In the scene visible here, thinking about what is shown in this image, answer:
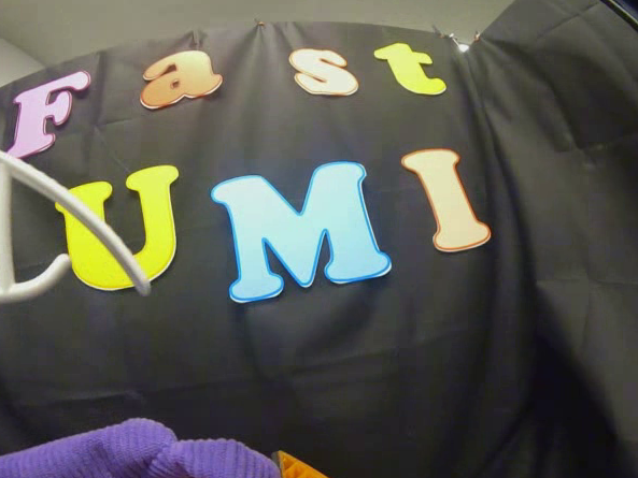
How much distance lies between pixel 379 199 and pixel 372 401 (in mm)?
525

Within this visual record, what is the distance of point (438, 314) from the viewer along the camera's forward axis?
2.505 ft

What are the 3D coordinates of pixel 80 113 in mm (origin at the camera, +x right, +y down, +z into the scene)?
(-652, -455, 766)

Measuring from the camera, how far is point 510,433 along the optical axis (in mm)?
788

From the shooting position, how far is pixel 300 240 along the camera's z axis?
0.756m

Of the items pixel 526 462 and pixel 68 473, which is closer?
pixel 68 473

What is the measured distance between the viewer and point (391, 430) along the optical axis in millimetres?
686

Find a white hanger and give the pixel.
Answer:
(3, 231)

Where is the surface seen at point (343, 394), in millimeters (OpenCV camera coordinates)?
(64, 377, 675)

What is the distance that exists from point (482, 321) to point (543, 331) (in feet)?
0.598

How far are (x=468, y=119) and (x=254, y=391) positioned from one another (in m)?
1.022

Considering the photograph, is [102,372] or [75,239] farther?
[75,239]

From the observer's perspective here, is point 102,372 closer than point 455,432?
Yes

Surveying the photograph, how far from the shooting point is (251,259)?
73.6 centimetres

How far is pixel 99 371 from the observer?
59.5cm

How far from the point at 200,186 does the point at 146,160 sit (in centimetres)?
17.6

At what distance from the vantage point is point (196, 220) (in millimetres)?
744

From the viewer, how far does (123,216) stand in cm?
74.1
